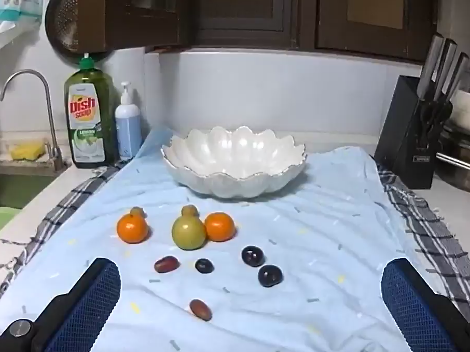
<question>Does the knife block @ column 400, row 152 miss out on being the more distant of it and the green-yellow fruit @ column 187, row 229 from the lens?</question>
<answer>no</answer>
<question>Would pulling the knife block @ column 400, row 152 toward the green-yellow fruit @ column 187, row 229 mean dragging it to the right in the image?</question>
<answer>no</answer>
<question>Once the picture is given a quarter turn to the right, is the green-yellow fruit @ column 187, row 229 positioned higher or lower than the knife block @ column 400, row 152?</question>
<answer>higher</answer>
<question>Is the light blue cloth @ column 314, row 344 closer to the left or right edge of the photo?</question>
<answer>right</answer>
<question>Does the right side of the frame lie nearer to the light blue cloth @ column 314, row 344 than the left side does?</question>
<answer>yes</answer>
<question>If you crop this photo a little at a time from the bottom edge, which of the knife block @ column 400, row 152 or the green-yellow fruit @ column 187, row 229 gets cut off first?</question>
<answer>the green-yellow fruit</answer>
